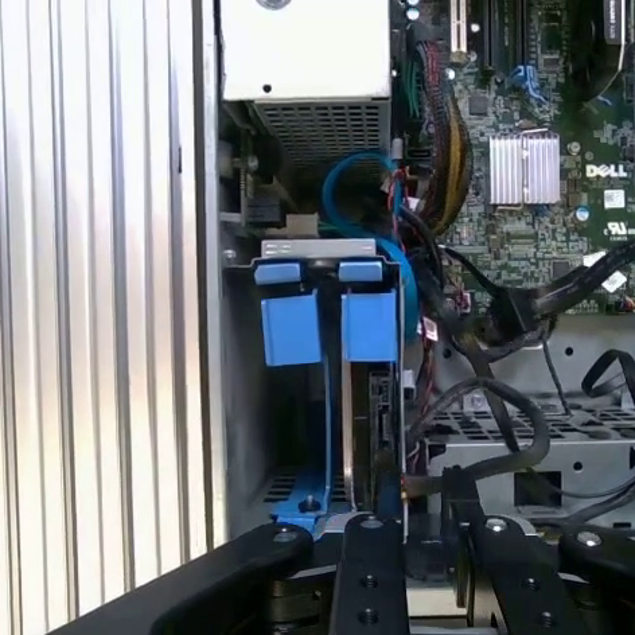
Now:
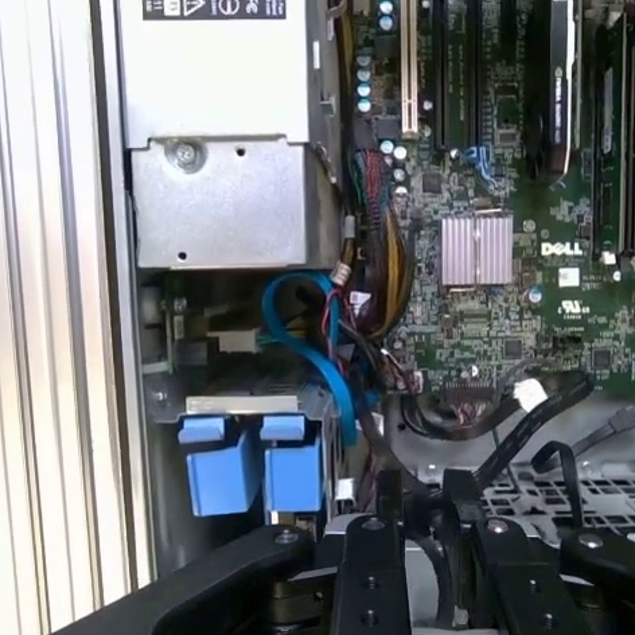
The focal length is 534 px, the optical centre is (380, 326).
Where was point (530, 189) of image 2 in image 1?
[575, 110]
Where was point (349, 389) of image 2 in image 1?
[412, 269]
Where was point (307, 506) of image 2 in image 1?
[383, 356]
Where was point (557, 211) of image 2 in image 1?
[601, 134]
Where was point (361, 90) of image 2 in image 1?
[410, 12]
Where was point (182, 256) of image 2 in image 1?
[266, 88]
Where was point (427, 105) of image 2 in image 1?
[474, 28]
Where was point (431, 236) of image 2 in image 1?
[477, 157]
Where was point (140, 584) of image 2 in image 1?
[211, 429]
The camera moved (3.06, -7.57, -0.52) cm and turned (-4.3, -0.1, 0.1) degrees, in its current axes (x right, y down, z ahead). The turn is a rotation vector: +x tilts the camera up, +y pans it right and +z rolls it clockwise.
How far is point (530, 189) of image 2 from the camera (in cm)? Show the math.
Same point in image 1: (575, 110)
Lens distortion: small
With the camera's turn undone = (575, 110) rotated by (4.3, 0.1, -0.1) degrees = (582, 61)
Parallax in y = 61 - 189 = -128 px
Pixels from centre = 61 - 326 = -265 px
Depth = (focal length * move down - pixels from centre * move ahead) / parallax = (534 * (-7.57) - (-265) * (-0.52)) / (-128) = (-4042.38 - 137.8) / (-128) = -4180.18 / (-128) = 32.7 cm
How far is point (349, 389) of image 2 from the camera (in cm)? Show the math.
Same point in image 1: (412, 269)
Lens distortion: small
With the camera's turn undone = (412, 269) rotated by (4.3, 0.1, -0.1) degrees = (413, 228)
Parallax in y = 228 - 389 = -161 px
Pixels from centre = 228 - 326 = -98 px
Depth = (focal length * move down - pixels from centre * move ahead) / parallax = (534 * (-7.57) - (-98) * (-0.52)) / (-161) = (-4042.38 - 50.96) / (-161) = -4093.34 / (-161) = 25.4 cm
